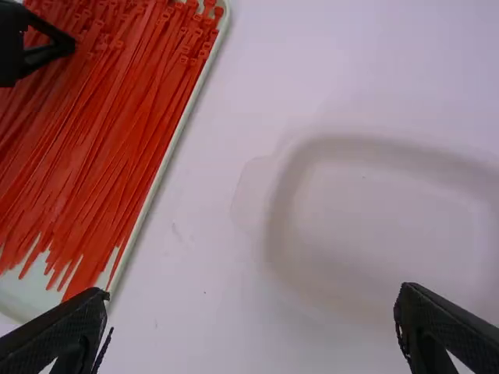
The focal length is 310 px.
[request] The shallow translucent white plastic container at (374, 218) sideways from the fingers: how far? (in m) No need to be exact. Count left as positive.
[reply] -0.10
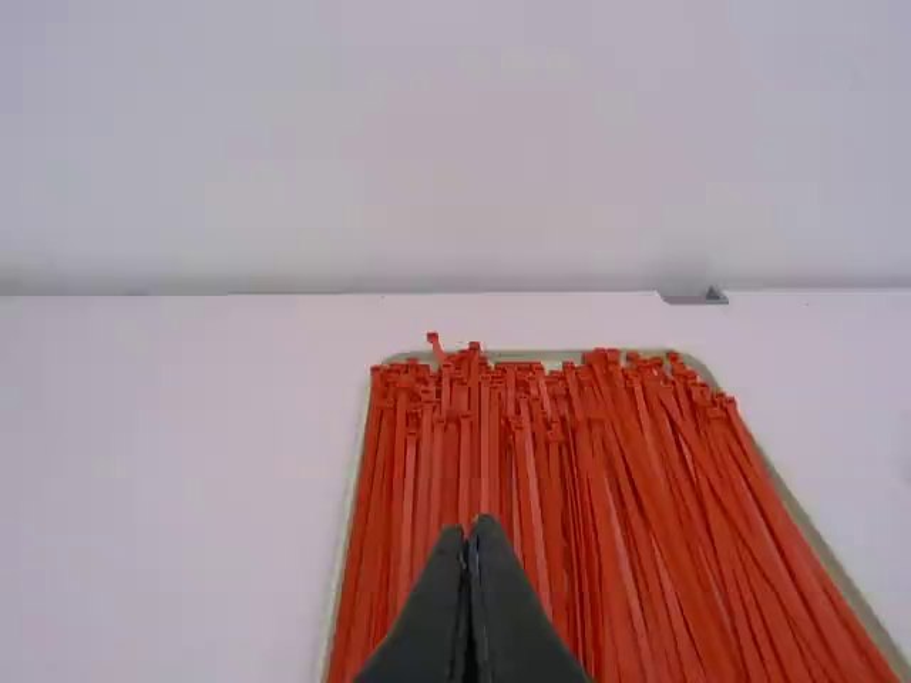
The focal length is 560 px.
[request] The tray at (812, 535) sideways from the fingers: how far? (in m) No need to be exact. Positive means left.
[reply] -0.19
